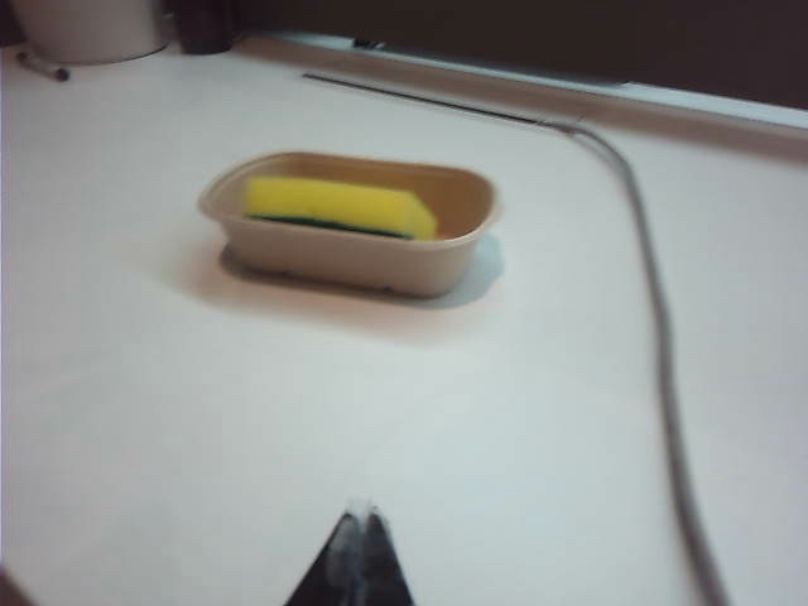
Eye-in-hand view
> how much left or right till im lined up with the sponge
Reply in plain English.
Probably 4.2 cm left.
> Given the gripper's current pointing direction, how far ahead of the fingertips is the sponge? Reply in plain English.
Something like 25.9 cm.
